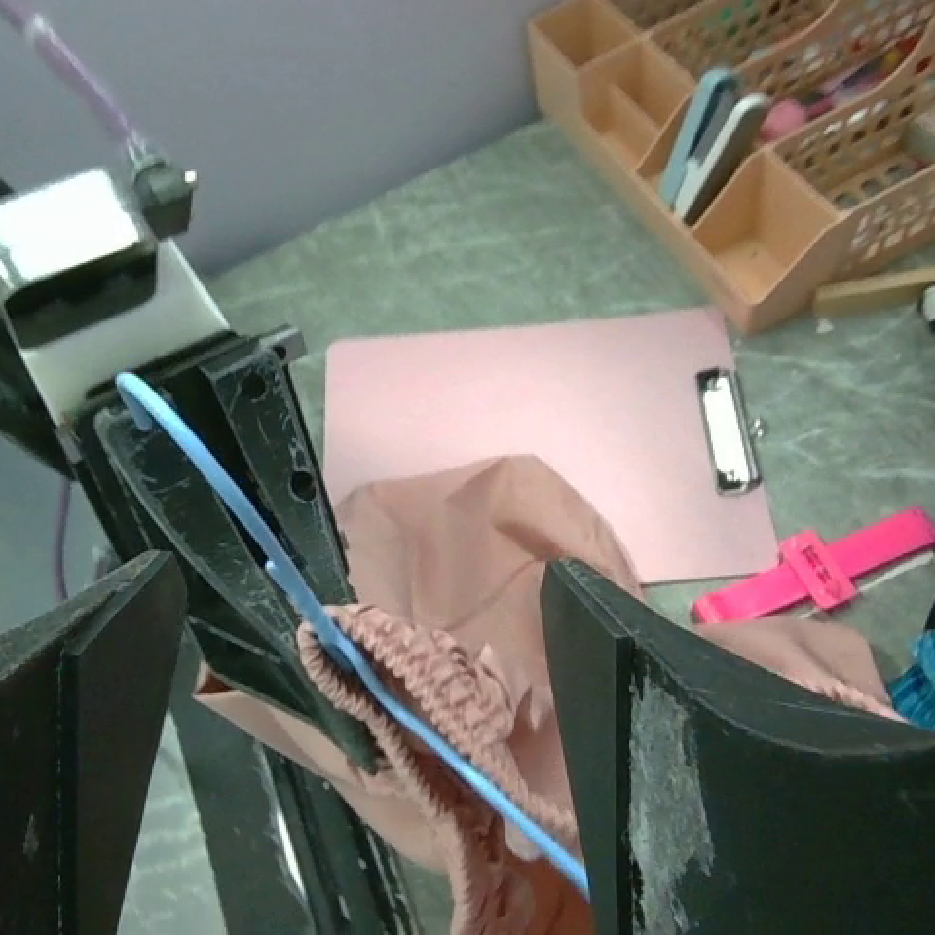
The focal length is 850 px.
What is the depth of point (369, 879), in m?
0.53
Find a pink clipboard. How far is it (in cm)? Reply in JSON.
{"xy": [571, 394], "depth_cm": 64.2}
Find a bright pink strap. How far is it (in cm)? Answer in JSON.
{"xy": [819, 569], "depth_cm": 53.3}
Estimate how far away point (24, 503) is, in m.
0.73
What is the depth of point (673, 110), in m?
0.68
